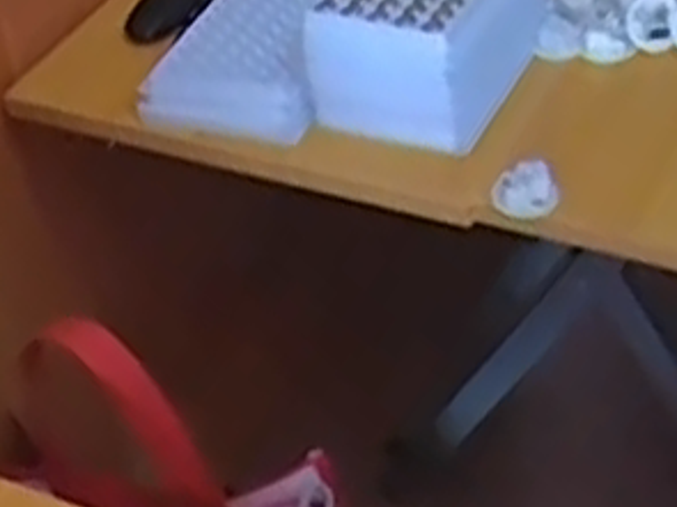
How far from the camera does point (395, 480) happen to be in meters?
1.178

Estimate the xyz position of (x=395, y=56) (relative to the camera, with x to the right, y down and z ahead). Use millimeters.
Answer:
(29, -99, 711)

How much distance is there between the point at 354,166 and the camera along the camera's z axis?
0.741 m

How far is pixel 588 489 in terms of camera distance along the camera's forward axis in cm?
110.1

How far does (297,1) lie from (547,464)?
465 mm

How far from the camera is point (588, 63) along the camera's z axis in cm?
78.9

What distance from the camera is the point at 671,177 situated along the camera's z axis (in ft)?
2.840

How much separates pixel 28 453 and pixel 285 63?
309mm

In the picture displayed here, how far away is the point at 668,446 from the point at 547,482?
0.112 m

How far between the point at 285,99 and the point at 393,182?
0.075m

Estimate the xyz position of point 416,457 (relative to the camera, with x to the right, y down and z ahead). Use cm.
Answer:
(6.4, 16.6, 115.7)

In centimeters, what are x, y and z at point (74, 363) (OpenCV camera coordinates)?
(-14.4, 6.0, 78.1)

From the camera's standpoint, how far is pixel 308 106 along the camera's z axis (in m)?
0.760

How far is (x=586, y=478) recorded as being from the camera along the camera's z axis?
1097 millimetres

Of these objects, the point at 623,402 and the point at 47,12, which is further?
the point at 623,402

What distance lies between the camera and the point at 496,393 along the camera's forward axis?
108.6cm

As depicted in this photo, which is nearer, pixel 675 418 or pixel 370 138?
pixel 370 138

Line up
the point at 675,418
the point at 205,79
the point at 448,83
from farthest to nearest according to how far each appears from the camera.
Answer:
the point at 675,418, the point at 205,79, the point at 448,83

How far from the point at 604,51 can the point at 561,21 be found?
0.033 metres

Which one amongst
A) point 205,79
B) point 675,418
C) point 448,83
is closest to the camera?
point 448,83

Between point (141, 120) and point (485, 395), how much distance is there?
42.2 cm

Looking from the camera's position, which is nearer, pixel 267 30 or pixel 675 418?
pixel 267 30

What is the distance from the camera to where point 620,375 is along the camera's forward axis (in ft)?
3.322
